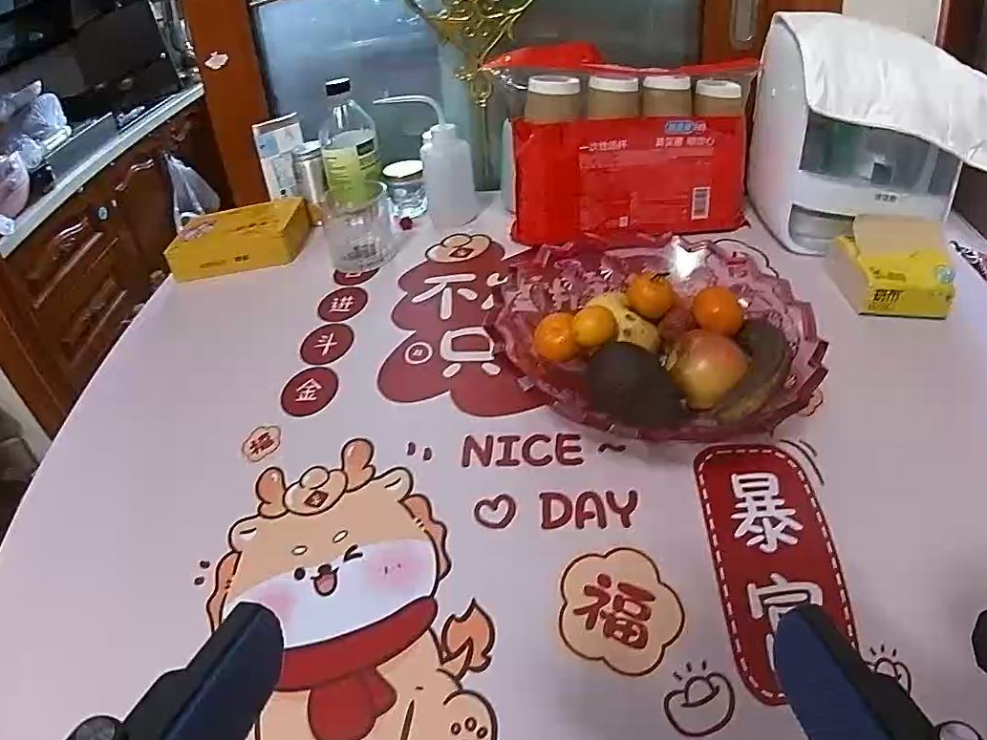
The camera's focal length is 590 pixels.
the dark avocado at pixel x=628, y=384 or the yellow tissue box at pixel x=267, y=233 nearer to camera the dark avocado
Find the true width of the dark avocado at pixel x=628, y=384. 2.5 inches
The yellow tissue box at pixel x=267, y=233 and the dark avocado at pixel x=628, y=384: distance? 19.5 inches
